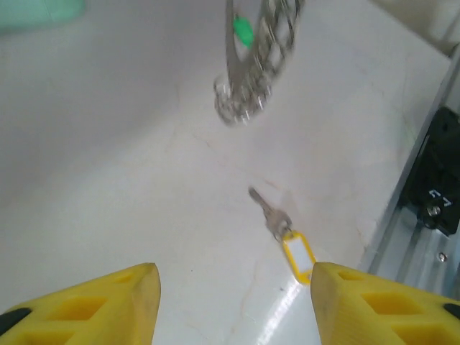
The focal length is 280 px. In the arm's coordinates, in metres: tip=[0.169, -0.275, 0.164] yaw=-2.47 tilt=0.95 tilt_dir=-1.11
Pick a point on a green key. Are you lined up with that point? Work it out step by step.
Green key: at (243, 30)
Where the gripper would land if lowered straight down: (183, 300)
Offset right in the image ≈ 0.054 m
Offset up in the image ≈ 0.322 m
Image right, in the arm's axes = (cos(yaw), sin(yaw)) = (cos(-2.47), sin(-2.47)) = (-0.783, -0.622)
Image up, in the arm's axes = (-sin(yaw), cos(yaw)) = (0.622, -0.783)
Move = offset right × image right + offset up × image up = 0.054 × (-0.783, -0.622) + 0.322 × (0.622, -0.783) = (0.158, -0.286) m
New position = tip + move = (0.169, -0.275) + (0.158, -0.286) = (0.327, -0.561) m
Distance to move = √(0.158² + (-0.286)²) = 0.327 m
Lined up (within 0.02 m)? 0.327 ≥ 0.02, so no
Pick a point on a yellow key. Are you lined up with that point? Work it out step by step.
Yellow key: at (287, 233)
Where the gripper would land if lowered straight down: (183, 300)
Offset right in the image ≈ 0.094 m
Offset up in the image ≈ 0.058 m
Image right, in the arm's axes = (cos(yaw), sin(yaw)) = (cos(-2.47), sin(-2.47)) = (-0.783, -0.622)
Image up, in the arm's axes = (-sin(yaw), cos(yaw)) = (0.622, -0.783)
Move = offset right × image right + offset up × image up = 0.094 × (-0.783, -0.622) + 0.058 × (0.622, -0.783) = (-0.038, -0.104) m
New position = tip + move = (0.169, -0.275) + (-0.038, -0.104) = (0.131, -0.379) m
Distance to move = √((-0.038)² + (-0.104)²) = 0.111 m
Lined up (within 0.02 m)? 0.111 ≥ 0.02, so no
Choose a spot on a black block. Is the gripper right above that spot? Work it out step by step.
Black block: at (438, 176)
Where the gripper would land if lowered straight down: (183, 300)
Offset right in the image ≈ 0.297 m
Offset up in the image ≈ 0.137 m
Image right, in the arm's axes = (cos(yaw), sin(yaw)) = (cos(-2.47), sin(-2.47)) = (-0.783, -0.622)
Image up, in the arm's axes = (-sin(yaw), cos(yaw)) = (0.622, -0.783)
Move = offset right × image right + offset up × image up = 0.297 × (-0.783, -0.622) + 0.137 × (0.622, -0.783) = (-0.147, -0.292) m
New position = tip + move = (0.169, -0.275) + (-0.147, -0.292) = (0.022, -0.567) m
Distance to move = √((-0.147)² + (-0.292)²) = 0.327 m
Lined up (within 0.02 m)? 0.327 ≥ 0.02, so no
